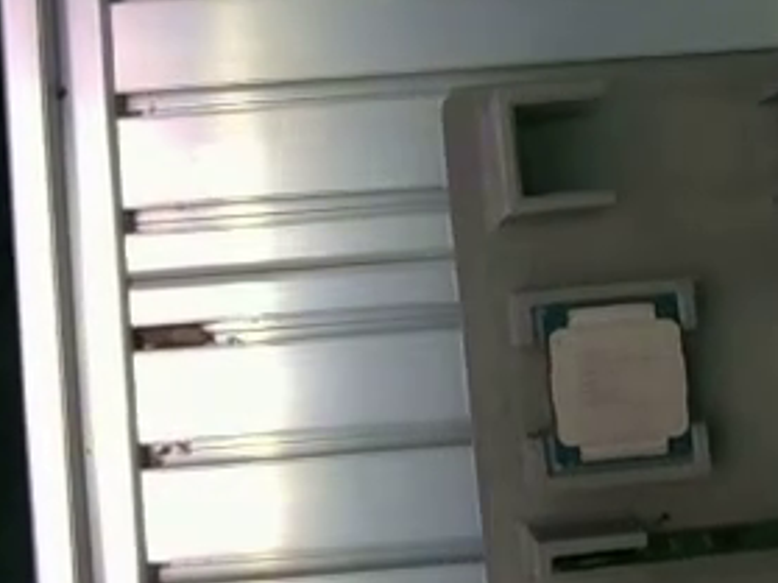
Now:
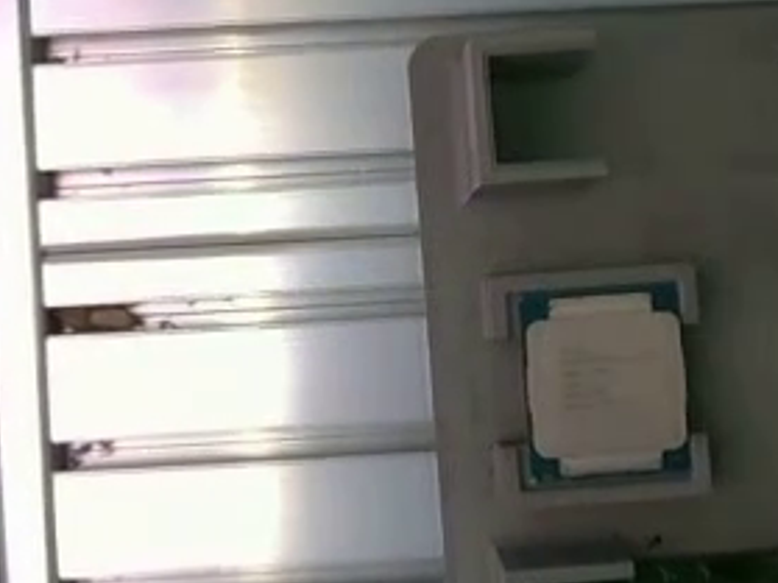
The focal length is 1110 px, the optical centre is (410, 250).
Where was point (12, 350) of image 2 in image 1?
[104, 363]
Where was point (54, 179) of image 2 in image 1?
[135, 216]
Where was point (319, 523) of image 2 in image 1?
[368, 509]
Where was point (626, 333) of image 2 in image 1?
[634, 338]
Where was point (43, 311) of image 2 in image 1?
[129, 329]
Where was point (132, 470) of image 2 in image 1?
[207, 467]
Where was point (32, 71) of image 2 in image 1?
[116, 123]
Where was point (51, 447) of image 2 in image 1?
[138, 448]
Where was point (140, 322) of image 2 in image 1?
[211, 338]
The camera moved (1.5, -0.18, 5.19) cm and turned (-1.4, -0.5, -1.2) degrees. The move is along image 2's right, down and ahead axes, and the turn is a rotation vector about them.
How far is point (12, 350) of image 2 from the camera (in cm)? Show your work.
In image 1: (104, 363)
Lens distortion: small
Without the rotation = (104, 363) rotated by (1.4, 0.5, 1.2) degrees = (113, 329)
Parallax in x = 113 - 12 = 101 px
Pixels from centre = 113 - 410 = -297 px
Depth = (focal length * move right - pixels from centre * move ahead) / parallax = (1110 * 1.5 - (-297) * 5.19) / 101 = (1665 - (-1541.43)) / 101 = 3206.43 / 101 = 31.7 cm
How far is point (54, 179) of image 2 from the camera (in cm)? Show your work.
In image 1: (135, 216)
Lens distortion: small
Without the rotation = (135, 216) rotated by (1.4, 0.5, 1.2) degrees = (146, 183)
Parallax in x = 146 - 54 = 92 px
Pixels from centre = 146 - 410 = -264 px
Depth = (focal length * move right - pixels from centre * move ahead) / parallax = (1110 * 1.5 - (-264) * 5.19) / 92 = (1665 - (-1370.16)) / 92 = 3035.16 / 92 = 33.0 cm
